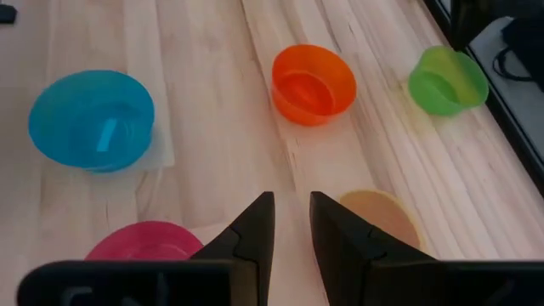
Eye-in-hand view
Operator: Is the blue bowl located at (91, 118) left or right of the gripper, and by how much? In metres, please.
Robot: Looks like 0.226 metres to the left.
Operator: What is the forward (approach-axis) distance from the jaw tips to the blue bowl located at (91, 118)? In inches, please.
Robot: Something like 8.9 inches.
